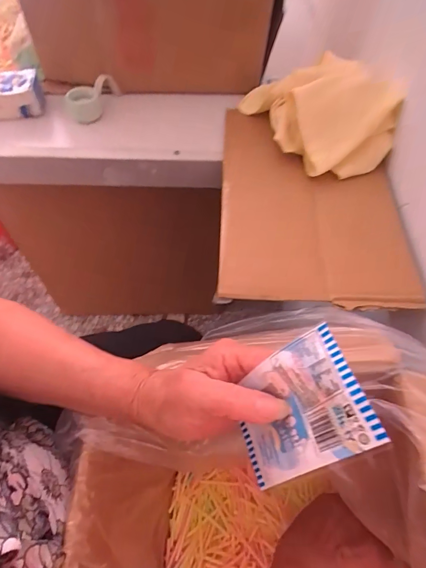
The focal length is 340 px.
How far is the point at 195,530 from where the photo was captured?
1.298ft

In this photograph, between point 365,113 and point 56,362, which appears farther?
point 365,113

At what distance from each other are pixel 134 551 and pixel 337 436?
26.3 cm

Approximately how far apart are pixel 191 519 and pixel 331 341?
0.334m

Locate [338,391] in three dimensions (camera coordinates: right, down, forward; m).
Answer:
(0.065, 0.056, 0.178)

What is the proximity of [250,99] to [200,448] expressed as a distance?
532mm

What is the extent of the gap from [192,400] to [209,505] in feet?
0.899

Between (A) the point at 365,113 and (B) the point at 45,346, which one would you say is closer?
(B) the point at 45,346

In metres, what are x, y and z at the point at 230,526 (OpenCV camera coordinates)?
(0.020, 0.277, 0.393)

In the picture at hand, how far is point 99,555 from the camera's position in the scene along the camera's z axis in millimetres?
263

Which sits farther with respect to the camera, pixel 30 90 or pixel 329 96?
pixel 30 90

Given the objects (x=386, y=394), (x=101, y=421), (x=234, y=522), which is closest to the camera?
(x=386, y=394)

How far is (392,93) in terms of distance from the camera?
463 mm

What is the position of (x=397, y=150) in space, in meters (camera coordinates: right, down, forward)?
(0.254, -0.184, 0.474)

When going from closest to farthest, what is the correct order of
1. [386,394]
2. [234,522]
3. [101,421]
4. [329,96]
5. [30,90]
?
[386,394] → [101,421] → [234,522] → [329,96] → [30,90]

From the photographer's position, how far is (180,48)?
1.522 feet

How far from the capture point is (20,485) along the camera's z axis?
0.805 feet

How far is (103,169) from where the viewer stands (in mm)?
535

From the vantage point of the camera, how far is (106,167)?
0.530 m

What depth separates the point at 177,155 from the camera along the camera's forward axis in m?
0.526

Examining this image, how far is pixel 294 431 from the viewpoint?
20.3 cm

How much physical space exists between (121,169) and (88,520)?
449mm

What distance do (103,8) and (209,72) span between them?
0.163m
